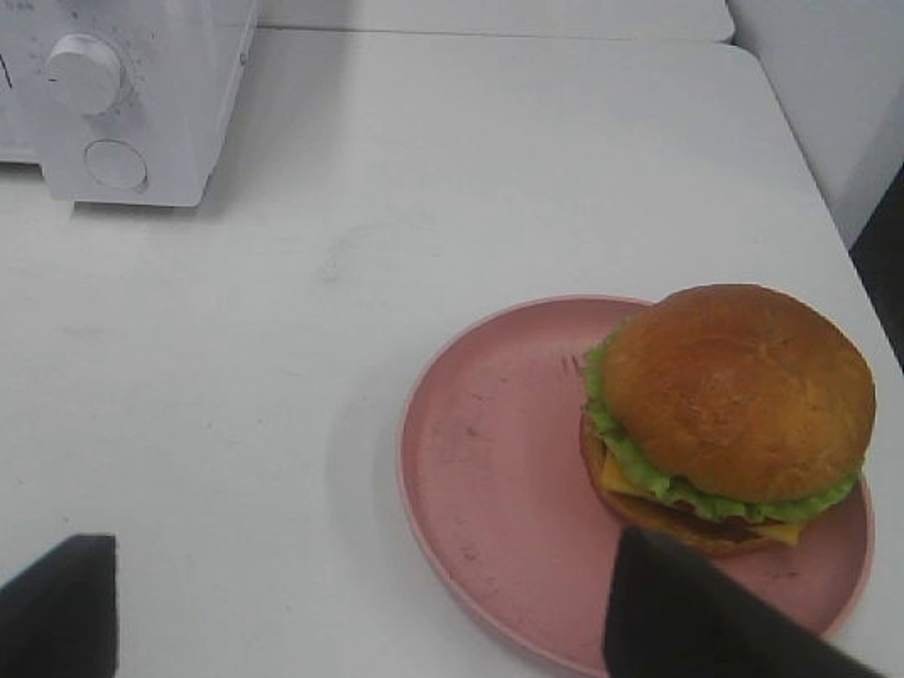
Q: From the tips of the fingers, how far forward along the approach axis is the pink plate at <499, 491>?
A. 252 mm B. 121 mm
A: A
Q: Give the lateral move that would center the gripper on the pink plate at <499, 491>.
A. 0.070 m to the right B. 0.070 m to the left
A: A
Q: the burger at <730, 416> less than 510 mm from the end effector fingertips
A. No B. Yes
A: B
